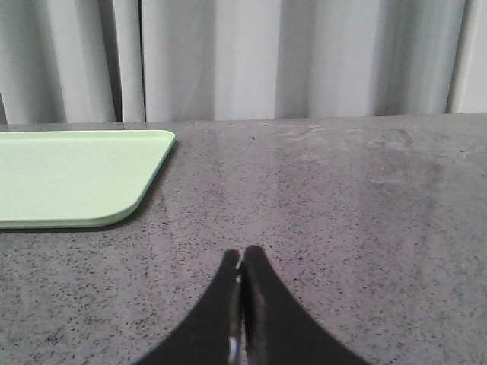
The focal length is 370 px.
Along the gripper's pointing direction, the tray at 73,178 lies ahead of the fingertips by 29.4 centimeters.
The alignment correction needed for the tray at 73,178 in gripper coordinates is 19.3 centimeters left and 8.2 centimeters down.
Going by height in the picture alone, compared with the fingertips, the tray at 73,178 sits higher.
